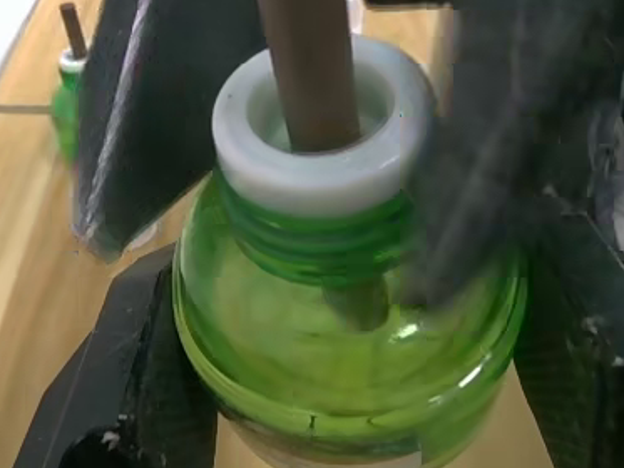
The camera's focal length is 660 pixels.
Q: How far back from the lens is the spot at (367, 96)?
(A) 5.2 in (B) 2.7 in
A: B
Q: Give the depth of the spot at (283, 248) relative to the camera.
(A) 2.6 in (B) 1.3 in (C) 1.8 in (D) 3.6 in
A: A
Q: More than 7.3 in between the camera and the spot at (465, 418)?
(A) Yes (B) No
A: B
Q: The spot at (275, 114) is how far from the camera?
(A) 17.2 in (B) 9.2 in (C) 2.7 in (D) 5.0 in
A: C
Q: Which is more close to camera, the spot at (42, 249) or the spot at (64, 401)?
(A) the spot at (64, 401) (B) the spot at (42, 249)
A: A
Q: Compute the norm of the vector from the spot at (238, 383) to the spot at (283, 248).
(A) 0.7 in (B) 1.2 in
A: A
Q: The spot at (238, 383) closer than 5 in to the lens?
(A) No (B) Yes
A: B
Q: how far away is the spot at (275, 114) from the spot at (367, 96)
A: 0.4 in.
